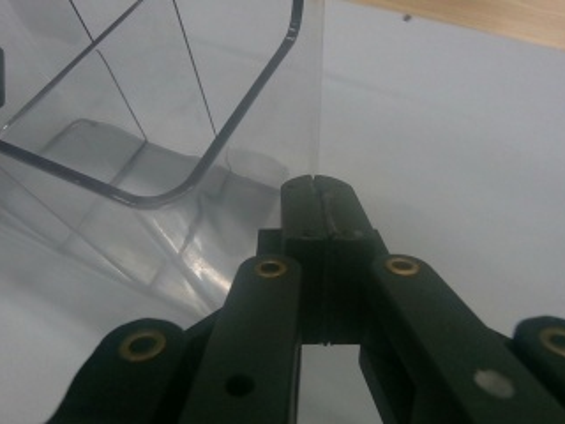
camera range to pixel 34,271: 14.7 cm
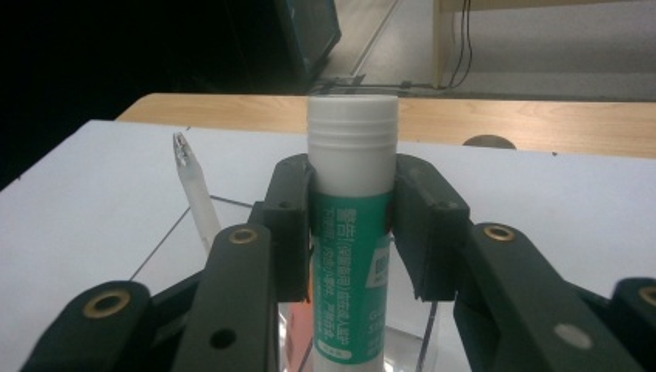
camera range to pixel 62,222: 35.6 cm
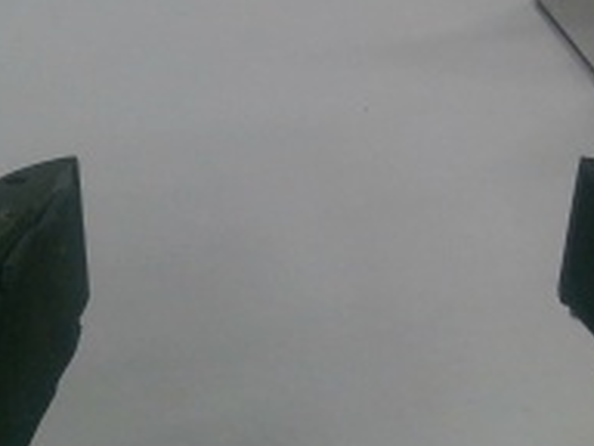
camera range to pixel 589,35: 24.9 cm
